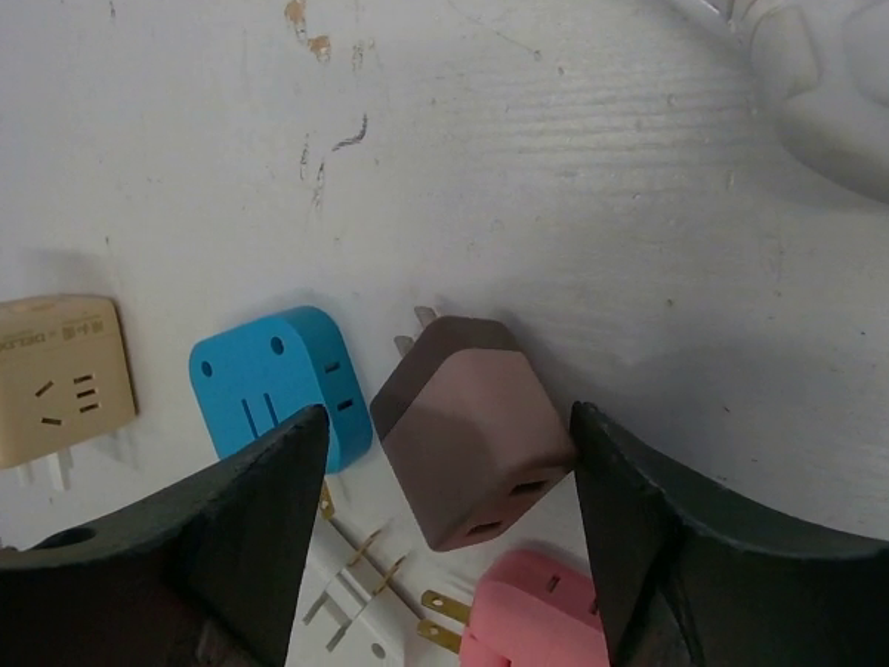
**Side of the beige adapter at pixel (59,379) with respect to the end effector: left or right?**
Left.

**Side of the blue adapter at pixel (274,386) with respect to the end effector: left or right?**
Left.

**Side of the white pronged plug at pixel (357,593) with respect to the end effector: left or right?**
Left.

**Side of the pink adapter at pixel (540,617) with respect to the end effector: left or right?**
Right.

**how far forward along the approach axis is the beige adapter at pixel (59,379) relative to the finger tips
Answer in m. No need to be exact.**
About 0.05 m.

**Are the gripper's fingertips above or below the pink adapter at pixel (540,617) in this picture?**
Above.

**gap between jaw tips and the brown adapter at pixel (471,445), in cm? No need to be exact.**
About 2 cm.

